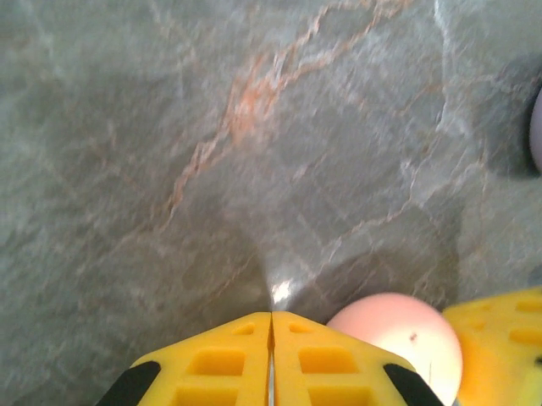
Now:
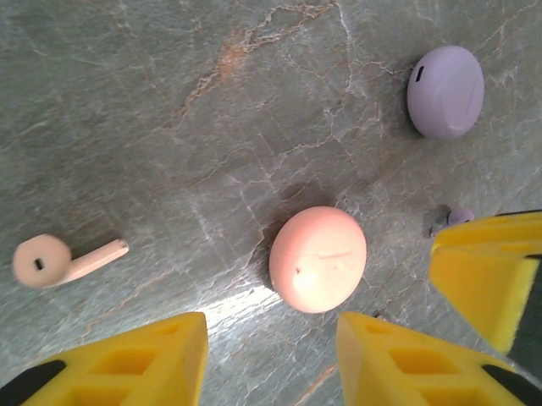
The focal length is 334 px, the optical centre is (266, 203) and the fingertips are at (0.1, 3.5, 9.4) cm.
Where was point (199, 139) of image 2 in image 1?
[200, 242]
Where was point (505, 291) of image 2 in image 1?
out of view
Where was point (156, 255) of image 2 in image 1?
out of view
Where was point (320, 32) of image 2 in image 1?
[400, 40]
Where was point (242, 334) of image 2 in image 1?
out of view
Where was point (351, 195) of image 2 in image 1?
[435, 279]
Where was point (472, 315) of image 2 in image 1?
out of view
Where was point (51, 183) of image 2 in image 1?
out of view
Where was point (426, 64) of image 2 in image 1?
out of view
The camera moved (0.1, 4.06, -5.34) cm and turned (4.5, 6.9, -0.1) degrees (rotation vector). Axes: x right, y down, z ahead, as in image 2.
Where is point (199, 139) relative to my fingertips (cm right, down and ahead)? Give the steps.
In image 1: (200, 242)
Lens distortion: small
Corrected for the turn = (200, 242) rotated by (-4.5, -6.9, 0.1) degrees = (156, 270)
Parallax in y = 270 − 139 = 131 px
Pixels from centre = 270 − 203 = 67 px
Depth = (focal length × move down − pixels from centre × move ahead) / parallax = (334 × 4.06 − 67 × (-5.34)) / 131 = (1356.04 − (-357.78)) / 131 = 1713.82 / 131 = 13.1 cm
Right of the camera = (x − centre x) × depth / focal length = (199 − 266) × 13.1 / 334 = -2.6 cm
Down from the camera = (y − centre y) × depth / focal length = (139 − 203) × 13.1 / 334 = -2.5 cm
From the fingertips = (right, down, depth) − fingertips = (-2.6, -2.5, 13.1) − (0.1, 3.5, 9.4) = (-2.7, -6.0, 3.7) cm
Is that point where the fingertips would close? no
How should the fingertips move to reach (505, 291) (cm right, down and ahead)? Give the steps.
In image 1: out of view, so can't triangulate
Estimated depth ≈ 11.1 cm
Right of the camera = (x − centre x) × depth / focal length = (505 − 266) × 11.1 / 334 = 7.9 cm
Down from the camera = (y − centre y) × depth / focal length = (291 − 203) × 11.1 / 334 = 2.9 cm
From the fingertips = (right, down, depth) − fingertips = (7.9, 2.9, 11.1) − (0.1, 3.5, 9.4) = (7.8, -0.6, 1.7) cm
Is that point where the fingertips would close? no
